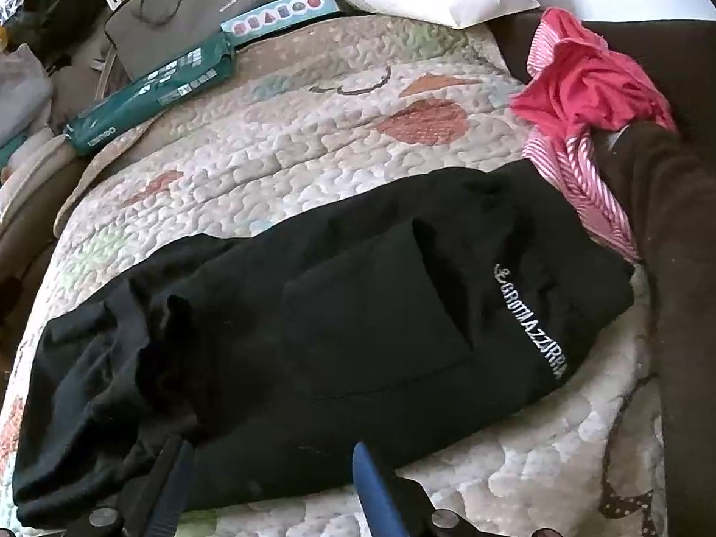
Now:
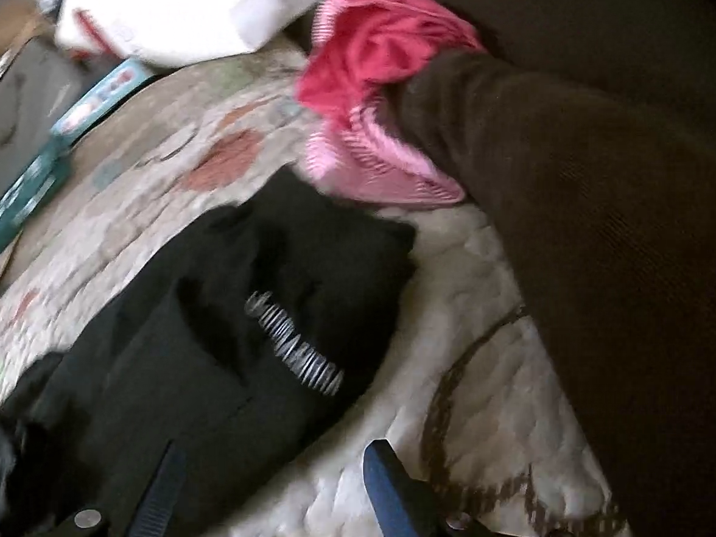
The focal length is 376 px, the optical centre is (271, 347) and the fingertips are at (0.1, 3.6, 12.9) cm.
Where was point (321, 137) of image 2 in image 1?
[539, 147]
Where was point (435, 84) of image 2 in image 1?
[633, 152]
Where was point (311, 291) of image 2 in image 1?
[551, 285]
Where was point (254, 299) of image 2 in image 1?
[496, 270]
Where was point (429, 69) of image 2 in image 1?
[629, 133]
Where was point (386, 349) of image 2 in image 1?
[585, 358]
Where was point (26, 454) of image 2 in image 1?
[165, 335]
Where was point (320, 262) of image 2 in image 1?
[564, 263]
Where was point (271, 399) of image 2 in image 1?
[497, 364]
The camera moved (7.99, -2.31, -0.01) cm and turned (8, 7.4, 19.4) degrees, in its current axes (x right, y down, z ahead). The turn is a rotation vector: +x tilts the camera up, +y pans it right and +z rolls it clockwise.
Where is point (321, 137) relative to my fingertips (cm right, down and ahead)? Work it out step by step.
Same point in image 1: (539, 147)
Lens distortion: too large to triangulate
Depth by eye ~ 24.1 cm
Right of the camera ~ 3.7 cm
Down from the camera ~ -15.3 cm
Offset = (right, down, depth) - fingertips = (3.7, -15.3, 24.1) - (0.1, 3.6, 12.9) = (3.6, -18.9, 11.2) cm
Between the fingers? no
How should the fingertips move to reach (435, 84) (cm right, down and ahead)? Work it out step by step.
Same point in image 1: (633, 152)
Lens distortion: too large to triangulate
Depth by eye ~ 16.4 cm
Right of the camera ~ 9.6 cm
Down from the camera ~ -15.4 cm
Offset = (right, down, depth) - fingertips = (9.6, -15.4, 16.4) - (0.1, 3.6, 12.9) = (9.5, -19.0, 3.5) cm
Between the fingers? no
